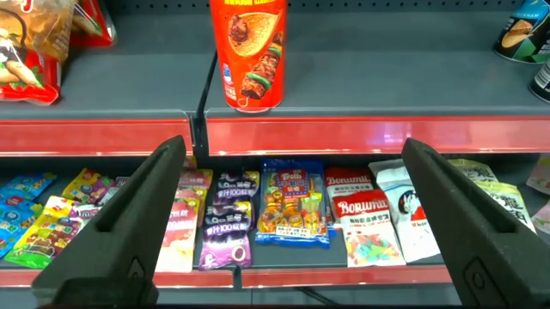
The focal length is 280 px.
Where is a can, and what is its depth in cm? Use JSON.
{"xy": [249, 21], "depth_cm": 22.9}
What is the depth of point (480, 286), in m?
0.082
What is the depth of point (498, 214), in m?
0.084
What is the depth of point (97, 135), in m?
0.298
